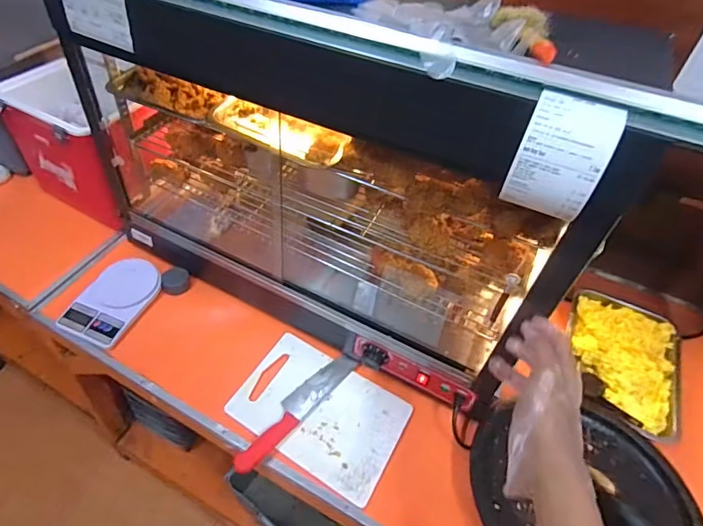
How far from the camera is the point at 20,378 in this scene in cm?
169.7

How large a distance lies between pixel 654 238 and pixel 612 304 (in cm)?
19.0

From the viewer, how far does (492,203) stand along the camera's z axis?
642 millimetres

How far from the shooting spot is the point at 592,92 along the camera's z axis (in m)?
0.477

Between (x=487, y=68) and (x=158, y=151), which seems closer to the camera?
(x=487, y=68)

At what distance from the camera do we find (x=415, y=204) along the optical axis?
0.673 m

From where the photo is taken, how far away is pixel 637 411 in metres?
0.959

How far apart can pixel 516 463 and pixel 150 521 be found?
1.350m

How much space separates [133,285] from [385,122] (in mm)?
658

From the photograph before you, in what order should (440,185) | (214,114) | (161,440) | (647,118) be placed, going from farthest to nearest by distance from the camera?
(161,440)
(214,114)
(440,185)
(647,118)

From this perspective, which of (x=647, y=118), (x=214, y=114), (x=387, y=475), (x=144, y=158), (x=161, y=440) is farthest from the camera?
(x=161, y=440)

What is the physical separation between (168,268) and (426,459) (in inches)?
26.90

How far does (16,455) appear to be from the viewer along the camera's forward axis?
1697 millimetres

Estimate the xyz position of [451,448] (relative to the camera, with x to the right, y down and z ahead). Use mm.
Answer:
(175, 329, 883)

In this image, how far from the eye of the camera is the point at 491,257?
0.874 m

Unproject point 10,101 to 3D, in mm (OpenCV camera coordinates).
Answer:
(-839, -398, 1021)

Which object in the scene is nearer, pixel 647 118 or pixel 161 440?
pixel 647 118

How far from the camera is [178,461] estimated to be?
1.414m

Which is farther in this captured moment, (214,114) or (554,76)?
(214,114)

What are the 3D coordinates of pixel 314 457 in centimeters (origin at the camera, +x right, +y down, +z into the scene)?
(-6.9, 33.8, 84.1)

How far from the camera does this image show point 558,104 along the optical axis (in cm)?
46.6

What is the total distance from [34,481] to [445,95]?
199.1 centimetres

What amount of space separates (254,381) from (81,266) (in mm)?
552
